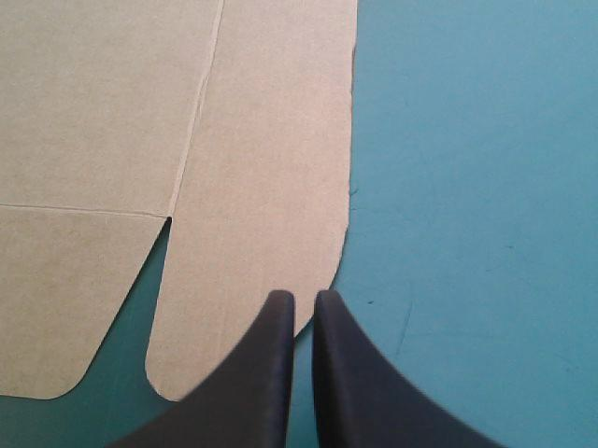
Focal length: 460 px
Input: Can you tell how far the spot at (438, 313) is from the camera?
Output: 22.7 cm
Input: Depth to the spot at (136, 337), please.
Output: 22.6 cm
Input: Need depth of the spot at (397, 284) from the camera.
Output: 23.3 cm
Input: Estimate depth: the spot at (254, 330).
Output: 9.5 cm
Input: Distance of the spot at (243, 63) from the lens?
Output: 29.6 cm
